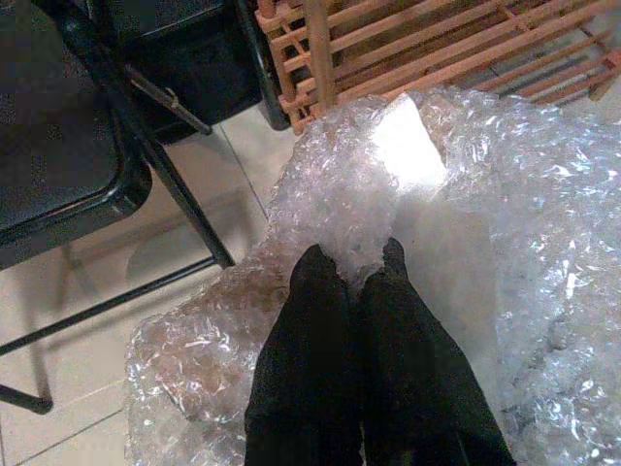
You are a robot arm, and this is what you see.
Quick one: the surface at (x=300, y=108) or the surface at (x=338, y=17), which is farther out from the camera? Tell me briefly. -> The surface at (x=300, y=108) is more distant.
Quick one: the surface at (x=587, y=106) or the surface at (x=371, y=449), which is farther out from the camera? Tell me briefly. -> The surface at (x=587, y=106) is more distant.
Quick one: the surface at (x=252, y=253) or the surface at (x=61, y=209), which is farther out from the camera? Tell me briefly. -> The surface at (x=61, y=209) is more distant.
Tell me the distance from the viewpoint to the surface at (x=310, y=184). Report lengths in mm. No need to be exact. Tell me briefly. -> The depth is 109 millimeters.
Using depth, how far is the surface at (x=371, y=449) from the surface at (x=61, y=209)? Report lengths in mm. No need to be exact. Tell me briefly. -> The distance is about 369 millimeters.
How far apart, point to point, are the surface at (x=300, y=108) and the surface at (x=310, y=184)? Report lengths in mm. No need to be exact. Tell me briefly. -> Roughly 600 millimeters in a straight line.
